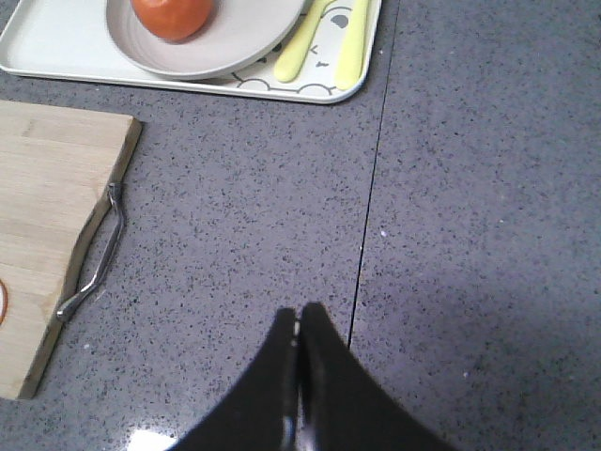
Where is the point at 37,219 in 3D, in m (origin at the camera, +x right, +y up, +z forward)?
(-0.212, -0.004, 0.379)

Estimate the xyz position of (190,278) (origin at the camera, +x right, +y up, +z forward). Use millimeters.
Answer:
(-83, -49, 356)

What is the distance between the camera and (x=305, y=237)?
354mm

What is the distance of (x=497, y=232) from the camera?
0.334 m

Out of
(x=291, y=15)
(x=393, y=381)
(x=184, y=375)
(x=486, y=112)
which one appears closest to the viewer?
(x=393, y=381)

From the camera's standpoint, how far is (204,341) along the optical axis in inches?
13.20

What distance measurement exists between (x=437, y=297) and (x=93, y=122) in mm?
321

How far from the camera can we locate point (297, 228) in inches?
14.08

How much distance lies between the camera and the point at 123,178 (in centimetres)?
40.1

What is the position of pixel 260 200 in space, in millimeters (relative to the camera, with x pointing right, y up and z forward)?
(-30, 11, 372)

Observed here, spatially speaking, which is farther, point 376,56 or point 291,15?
point 291,15

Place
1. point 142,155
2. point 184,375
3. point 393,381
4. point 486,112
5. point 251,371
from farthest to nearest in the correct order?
point 142,155
point 486,112
point 184,375
point 393,381
point 251,371

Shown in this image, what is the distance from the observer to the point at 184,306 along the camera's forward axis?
0.348 m

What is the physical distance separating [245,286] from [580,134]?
0.911 feet

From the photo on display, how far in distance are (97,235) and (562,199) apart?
1.181ft

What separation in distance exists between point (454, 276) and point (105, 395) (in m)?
0.260

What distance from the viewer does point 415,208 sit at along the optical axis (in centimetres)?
35.0

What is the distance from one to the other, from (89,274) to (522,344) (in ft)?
1.049

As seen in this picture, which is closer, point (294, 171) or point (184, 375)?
point (184, 375)

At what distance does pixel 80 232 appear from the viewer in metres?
0.368

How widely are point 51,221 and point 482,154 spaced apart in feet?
1.134

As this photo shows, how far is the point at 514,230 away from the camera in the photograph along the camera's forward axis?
332mm

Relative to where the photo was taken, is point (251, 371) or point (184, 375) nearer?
point (251, 371)
